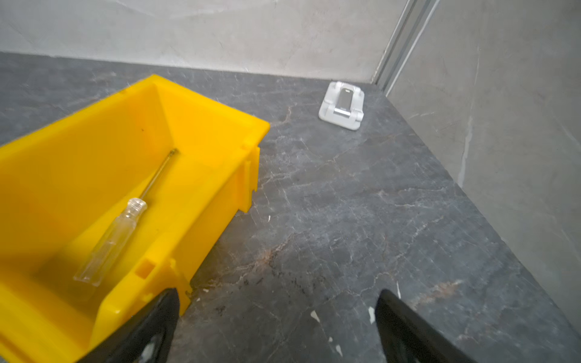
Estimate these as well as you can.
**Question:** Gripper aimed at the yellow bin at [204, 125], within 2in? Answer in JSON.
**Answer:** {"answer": false}

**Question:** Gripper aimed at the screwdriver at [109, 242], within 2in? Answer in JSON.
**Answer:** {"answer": false}

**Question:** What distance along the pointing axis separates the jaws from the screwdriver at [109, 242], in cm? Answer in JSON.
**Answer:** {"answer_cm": 5.8}

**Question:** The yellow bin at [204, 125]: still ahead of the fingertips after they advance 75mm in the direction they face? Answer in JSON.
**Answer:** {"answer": true}

